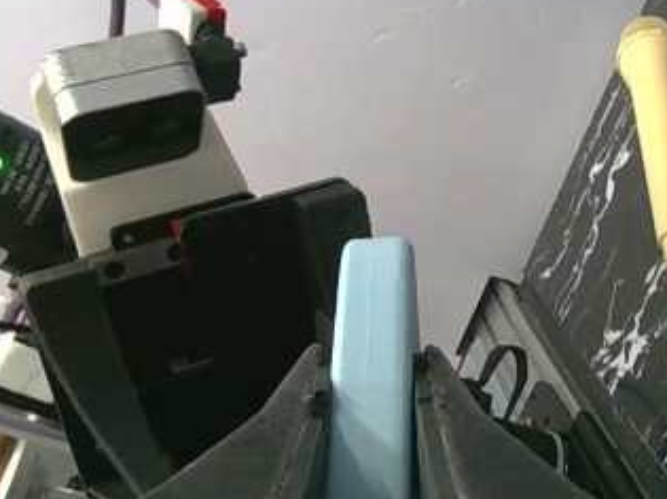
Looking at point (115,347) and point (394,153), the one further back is point (394,153).
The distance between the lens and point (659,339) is 519 millimetres.
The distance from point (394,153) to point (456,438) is 732 millimetres.
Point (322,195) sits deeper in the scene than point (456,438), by 173 millimetres.
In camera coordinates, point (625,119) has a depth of 683 millimetres.
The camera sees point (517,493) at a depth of 81 millimetres.
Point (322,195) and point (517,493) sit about 196 millimetres from each other.
